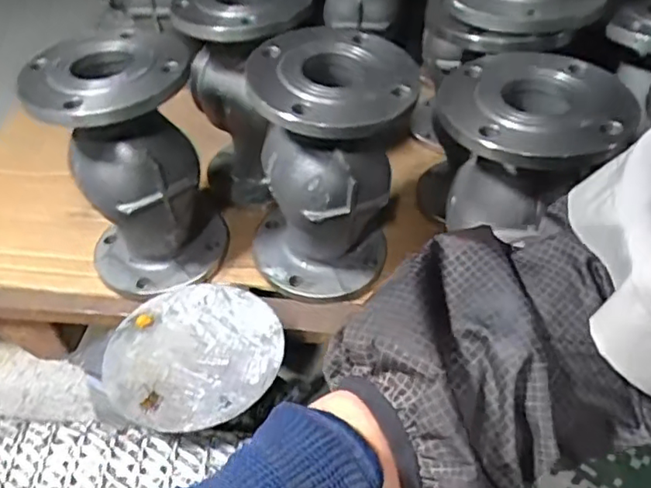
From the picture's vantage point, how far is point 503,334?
8.98 inches

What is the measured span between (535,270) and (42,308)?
0.66 m

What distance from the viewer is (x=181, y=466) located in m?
0.53

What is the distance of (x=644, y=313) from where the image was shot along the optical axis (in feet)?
0.72

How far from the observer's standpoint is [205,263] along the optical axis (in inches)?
30.27

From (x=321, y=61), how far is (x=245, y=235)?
1.010 ft

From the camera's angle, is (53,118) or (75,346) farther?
(75,346)

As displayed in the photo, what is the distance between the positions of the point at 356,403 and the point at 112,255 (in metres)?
0.64

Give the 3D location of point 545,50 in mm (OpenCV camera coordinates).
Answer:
(216, -190, 580)

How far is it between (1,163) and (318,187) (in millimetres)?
593

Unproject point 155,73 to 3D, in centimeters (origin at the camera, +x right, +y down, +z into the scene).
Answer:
(-16.6, -16.7, 57.6)

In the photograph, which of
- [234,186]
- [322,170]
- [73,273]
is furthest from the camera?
[234,186]

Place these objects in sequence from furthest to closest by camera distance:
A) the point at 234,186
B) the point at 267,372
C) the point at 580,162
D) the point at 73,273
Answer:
the point at 234,186, the point at 73,273, the point at 267,372, the point at 580,162

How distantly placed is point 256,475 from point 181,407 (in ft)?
1.16

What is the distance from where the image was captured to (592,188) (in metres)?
0.27

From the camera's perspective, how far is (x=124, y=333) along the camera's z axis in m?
0.58

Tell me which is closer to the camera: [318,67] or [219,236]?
[318,67]

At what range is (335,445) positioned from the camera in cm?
20.3

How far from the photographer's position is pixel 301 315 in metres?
0.73

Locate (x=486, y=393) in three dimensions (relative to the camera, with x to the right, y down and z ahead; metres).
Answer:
(0.063, 0.059, 0.233)

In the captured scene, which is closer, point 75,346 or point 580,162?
point 580,162

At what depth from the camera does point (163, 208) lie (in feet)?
2.16
